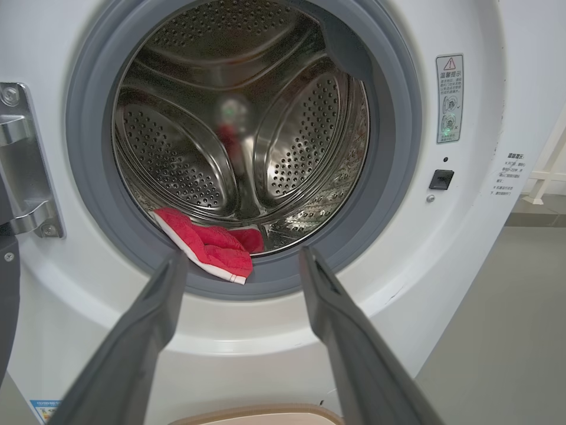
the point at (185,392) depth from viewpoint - 387mm
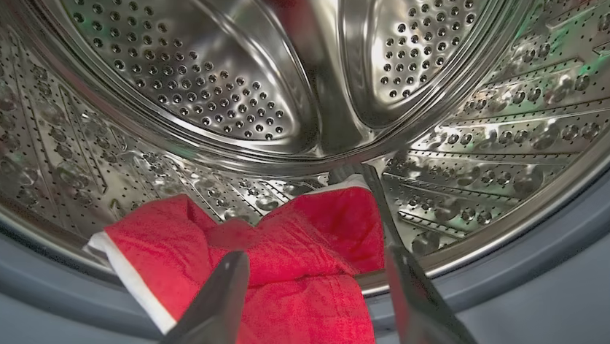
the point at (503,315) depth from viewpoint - 174mm
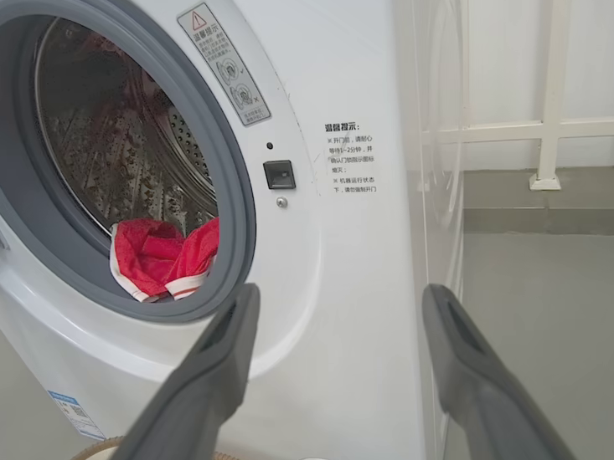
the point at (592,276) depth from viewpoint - 783mm
